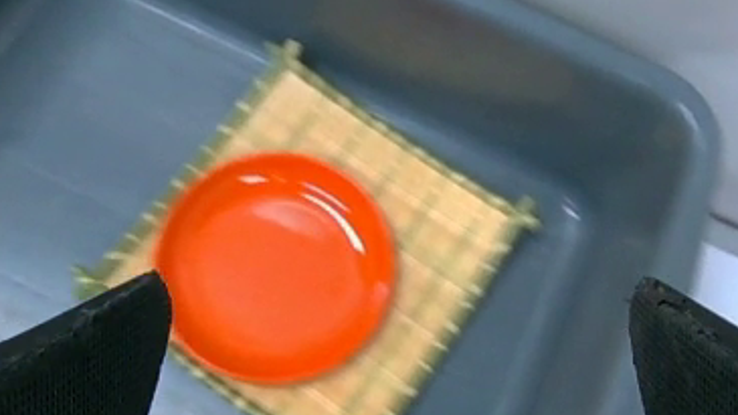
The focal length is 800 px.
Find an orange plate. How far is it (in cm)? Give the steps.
Position in the image: (278, 254)
Edges: (249, 156), (308, 377)
Span in the image = √((308 - 249)² + (377 - 156)²) = 229 px
Physical span ≈ 15.2 cm
Distance = focal length · physical span / span in the image = 800 · 15.2 / 229 = 53.1 cm
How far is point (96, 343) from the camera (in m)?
0.119
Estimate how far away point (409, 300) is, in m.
0.526
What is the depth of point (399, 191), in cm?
55.2
